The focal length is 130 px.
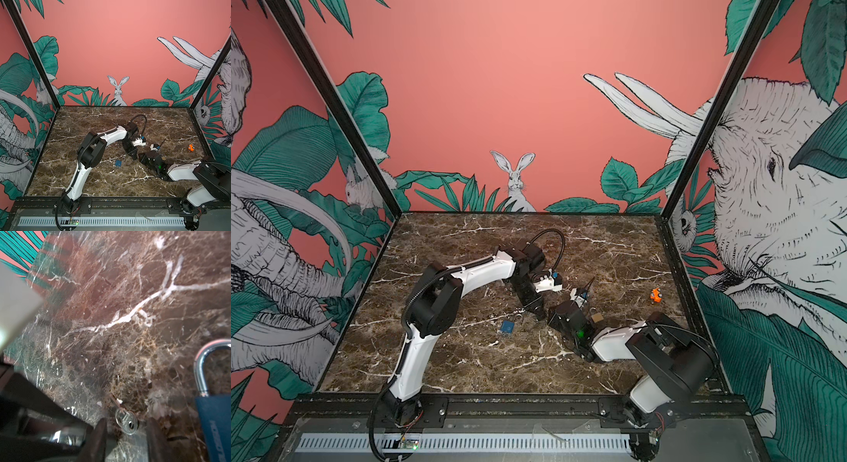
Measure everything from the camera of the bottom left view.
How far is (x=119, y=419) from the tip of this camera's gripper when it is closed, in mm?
28

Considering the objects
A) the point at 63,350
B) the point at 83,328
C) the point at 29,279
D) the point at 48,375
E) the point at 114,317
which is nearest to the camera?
the point at 114,317

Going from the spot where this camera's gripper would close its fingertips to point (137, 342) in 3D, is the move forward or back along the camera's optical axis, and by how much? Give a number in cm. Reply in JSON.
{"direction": "forward", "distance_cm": 2.6}

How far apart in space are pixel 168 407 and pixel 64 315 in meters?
0.21

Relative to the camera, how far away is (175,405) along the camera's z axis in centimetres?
8.7

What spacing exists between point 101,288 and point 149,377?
0.12 metres

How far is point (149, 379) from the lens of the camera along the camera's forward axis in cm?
10.4

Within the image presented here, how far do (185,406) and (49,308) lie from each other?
0.988ft

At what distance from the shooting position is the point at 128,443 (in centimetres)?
10.7

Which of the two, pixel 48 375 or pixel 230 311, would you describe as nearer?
pixel 230 311

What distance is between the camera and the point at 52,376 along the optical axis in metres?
0.23

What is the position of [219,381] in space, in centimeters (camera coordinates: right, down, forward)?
(6.3, 2.0, 7.2)

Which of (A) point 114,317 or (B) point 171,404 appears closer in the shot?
(B) point 171,404

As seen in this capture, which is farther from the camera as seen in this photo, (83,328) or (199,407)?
(83,328)

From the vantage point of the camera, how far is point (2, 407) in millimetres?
88

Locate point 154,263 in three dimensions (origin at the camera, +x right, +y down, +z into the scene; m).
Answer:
(0.037, -0.072, 0.119)

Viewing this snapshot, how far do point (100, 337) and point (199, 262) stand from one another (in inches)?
4.45

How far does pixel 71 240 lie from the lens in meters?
0.27

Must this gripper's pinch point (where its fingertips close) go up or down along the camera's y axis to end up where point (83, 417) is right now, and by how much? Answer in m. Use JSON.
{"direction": "down", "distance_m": 0.026}

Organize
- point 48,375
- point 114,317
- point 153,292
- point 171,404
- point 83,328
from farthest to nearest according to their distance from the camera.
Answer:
point 48,375, point 83,328, point 114,317, point 153,292, point 171,404

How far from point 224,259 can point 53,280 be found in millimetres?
316

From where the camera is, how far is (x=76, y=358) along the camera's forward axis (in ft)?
0.61

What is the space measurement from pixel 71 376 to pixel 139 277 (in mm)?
147

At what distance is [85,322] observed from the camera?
0.19m

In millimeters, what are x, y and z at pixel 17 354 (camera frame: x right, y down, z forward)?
(-295, 25, 419)

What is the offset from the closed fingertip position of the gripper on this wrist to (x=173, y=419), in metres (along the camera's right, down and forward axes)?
(0.035, -0.006, -0.006)

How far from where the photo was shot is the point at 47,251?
14.47 inches
